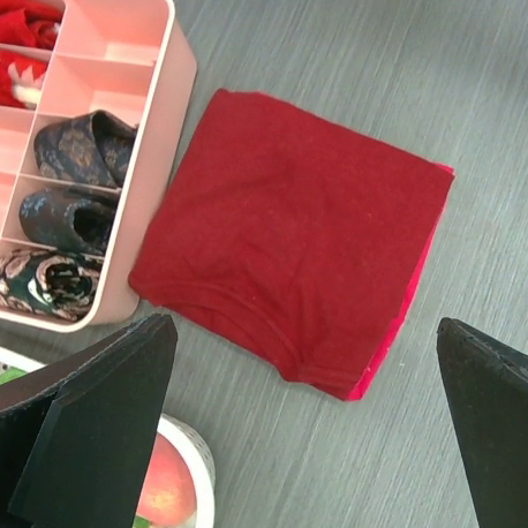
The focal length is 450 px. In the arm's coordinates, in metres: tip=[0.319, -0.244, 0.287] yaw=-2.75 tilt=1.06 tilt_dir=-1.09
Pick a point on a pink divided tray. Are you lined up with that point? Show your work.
Pink divided tray: at (107, 72)
Where the gripper would land if lowered vertically: (349, 340)
Offset right in the image ≈ -0.227 m
Offset up in the image ≈ 0.253 m
Image right, in the arm's axes = (cos(yaw), sin(yaw)) = (cos(-2.75), sin(-2.75)) = (-0.924, -0.382)
Image up, in the arm's axes = (-sin(yaw), cos(yaw)) = (0.382, -0.924)
Move = offset right × image right + offset up × image up = -0.227 × (-0.924, -0.382) + 0.253 × (0.382, -0.924) = (0.306, -0.147) m
Target = tip + move = (0.319, -0.244) + (0.306, -0.147) = (0.625, -0.391) m
Distance to move = √(0.306² + (-0.147)²) = 0.339 m
Lined up (within 0.02 m)? 0.339 ≥ 0.02, so no
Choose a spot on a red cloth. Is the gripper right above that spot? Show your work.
Red cloth: at (286, 239)
Where the gripper would land if lowered vertically: (349, 340)
Offset right in the image ≈ -0.055 m
Offset up in the image ≈ 0.088 m
Image right, in the arm's axes = (cos(yaw), sin(yaw)) = (cos(-2.75), sin(-2.75)) = (-0.924, -0.382)
Image up, in the arm's axes = (-sin(yaw), cos(yaw)) = (0.382, -0.924)
Move = offset right × image right + offset up × image up = -0.055 × (-0.924, -0.382) + 0.088 × (0.382, -0.924) = (0.084, -0.060) m
Target = tip + move = (0.319, -0.244) + (0.084, -0.060) = (0.403, -0.304) m
Distance to move = √(0.084² + (-0.060)²) = 0.103 m
Lined up (within 0.02 m)? 0.103 ≥ 0.02, so no
